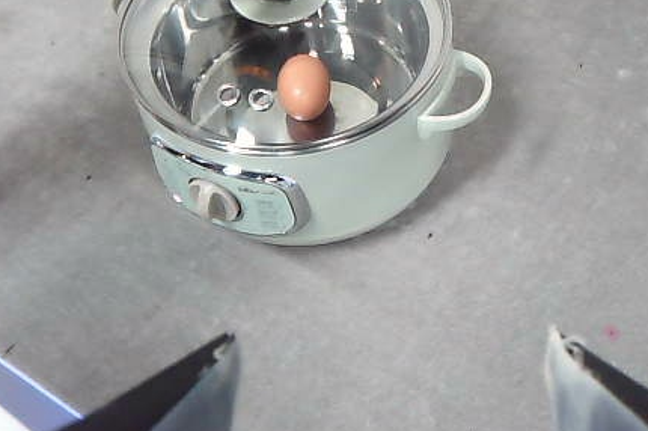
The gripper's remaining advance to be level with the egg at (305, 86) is 404 mm.
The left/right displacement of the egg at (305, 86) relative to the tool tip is 75 mm left.
